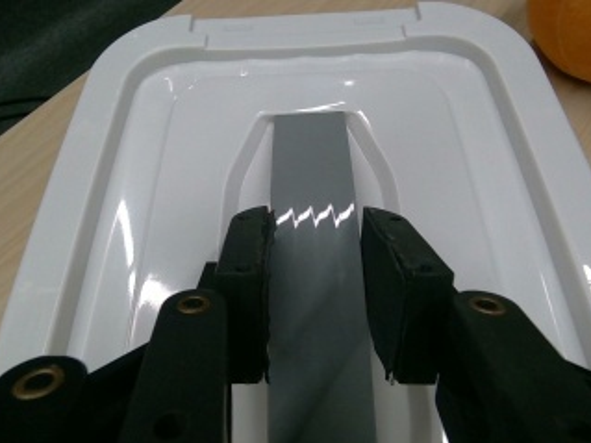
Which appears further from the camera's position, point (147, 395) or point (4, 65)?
point (4, 65)

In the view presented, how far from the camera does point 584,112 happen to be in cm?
30.3

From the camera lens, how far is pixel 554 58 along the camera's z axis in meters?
0.29

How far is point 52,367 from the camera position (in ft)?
0.19

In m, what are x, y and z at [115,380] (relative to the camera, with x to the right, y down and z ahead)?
(-0.029, 0.026, 0.063)

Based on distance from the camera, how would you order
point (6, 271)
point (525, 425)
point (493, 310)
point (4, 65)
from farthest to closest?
1. point (4, 65)
2. point (6, 271)
3. point (493, 310)
4. point (525, 425)

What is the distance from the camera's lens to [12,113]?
1227mm

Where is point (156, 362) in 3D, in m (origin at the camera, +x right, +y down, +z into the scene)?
(-0.020, 0.020, 0.056)

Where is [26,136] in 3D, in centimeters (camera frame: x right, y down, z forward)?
(-22.2, -7.0, 32.2)

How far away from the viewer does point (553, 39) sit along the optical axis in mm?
285

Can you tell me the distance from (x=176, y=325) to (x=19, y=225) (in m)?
0.28

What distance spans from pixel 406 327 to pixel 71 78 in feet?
4.95

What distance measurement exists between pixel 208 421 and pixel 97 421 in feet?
0.08

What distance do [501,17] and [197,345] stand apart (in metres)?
0.41

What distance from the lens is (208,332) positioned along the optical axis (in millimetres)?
63

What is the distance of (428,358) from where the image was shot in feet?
0.26

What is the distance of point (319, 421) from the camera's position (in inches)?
3.33

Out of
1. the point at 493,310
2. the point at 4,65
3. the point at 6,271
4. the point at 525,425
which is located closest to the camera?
the point at 525,425

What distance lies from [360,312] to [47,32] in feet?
5.75

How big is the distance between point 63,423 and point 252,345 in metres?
0.04

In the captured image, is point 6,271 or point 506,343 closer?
point 506,343

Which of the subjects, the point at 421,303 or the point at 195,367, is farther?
the point at 421,303

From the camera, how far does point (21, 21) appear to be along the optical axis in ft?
4.78
